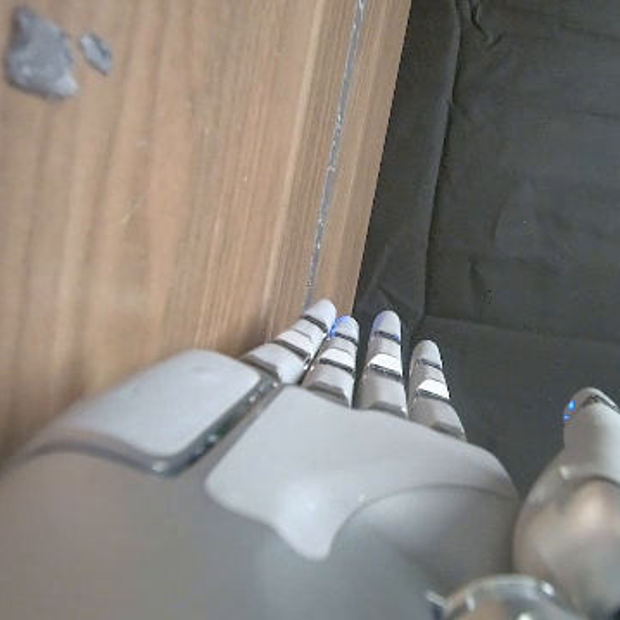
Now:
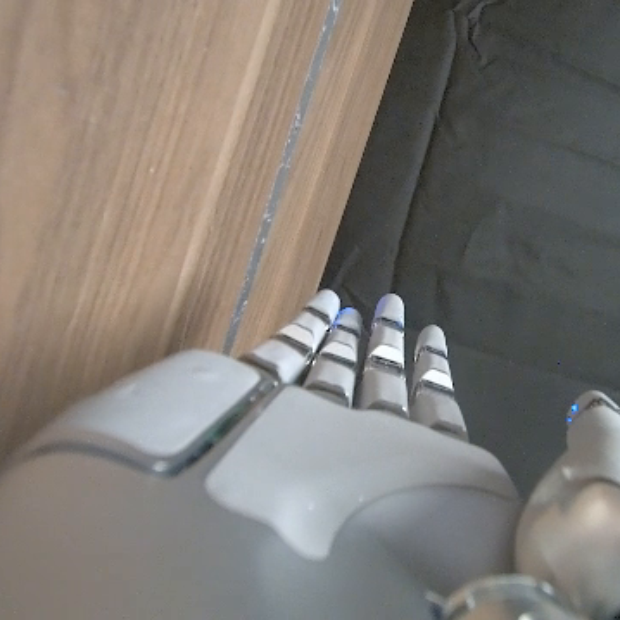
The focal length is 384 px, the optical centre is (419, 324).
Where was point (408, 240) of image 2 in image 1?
[437, 231]
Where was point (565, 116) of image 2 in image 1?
[579, 81]
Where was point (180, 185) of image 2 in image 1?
[263, 193]
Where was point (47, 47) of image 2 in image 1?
[177, 61]
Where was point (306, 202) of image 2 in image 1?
[345, 205]
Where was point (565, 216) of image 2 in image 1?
[592, 181]
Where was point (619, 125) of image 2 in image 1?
out of view
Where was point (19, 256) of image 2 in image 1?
[163, 269]
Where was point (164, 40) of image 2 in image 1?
[251, 48]
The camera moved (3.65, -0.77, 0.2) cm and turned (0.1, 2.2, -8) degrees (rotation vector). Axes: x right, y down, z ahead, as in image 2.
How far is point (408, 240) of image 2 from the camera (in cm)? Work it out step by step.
Same point in image 1: (437, 231)
Lens distortion: small, but non-square pixels can throw off triangulation
Depth by eye ≈ 53.2 cm
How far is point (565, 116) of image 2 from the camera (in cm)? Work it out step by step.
Same point in image 1: (579, 81)
Lens distortion: small, but non-square pixels can throw off triangulation
Depth by eye ≈ 51.5 cm
